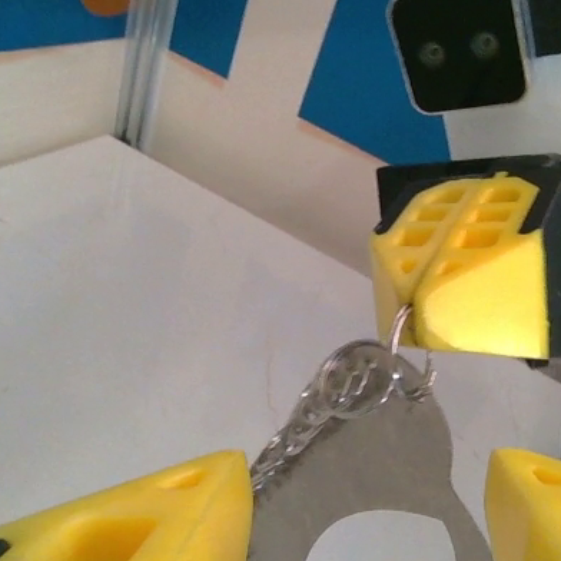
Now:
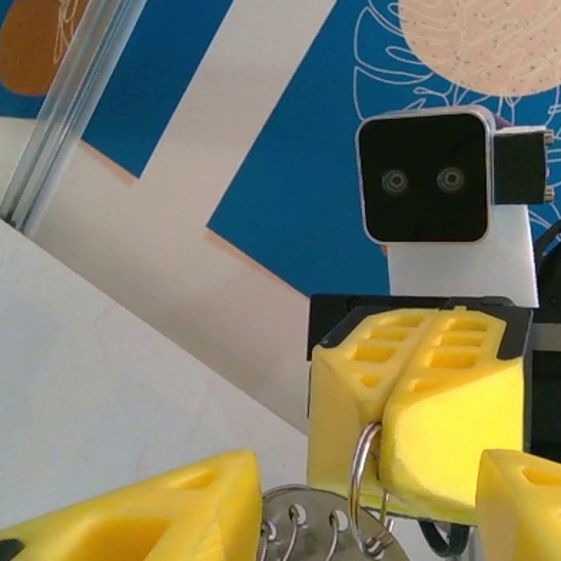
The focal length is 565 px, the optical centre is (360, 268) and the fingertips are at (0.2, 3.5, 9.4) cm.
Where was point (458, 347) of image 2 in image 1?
[488, 222]
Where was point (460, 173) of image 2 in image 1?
[493, 37]
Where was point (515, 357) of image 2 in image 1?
[535, 229]
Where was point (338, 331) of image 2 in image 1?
[390, 214]
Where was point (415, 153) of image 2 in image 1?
[447, 24]
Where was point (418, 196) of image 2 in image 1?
[458, 65]
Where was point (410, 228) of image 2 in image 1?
[456, 96]
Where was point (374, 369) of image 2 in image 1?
[413, 254]
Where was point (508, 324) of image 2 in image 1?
[540, 189]
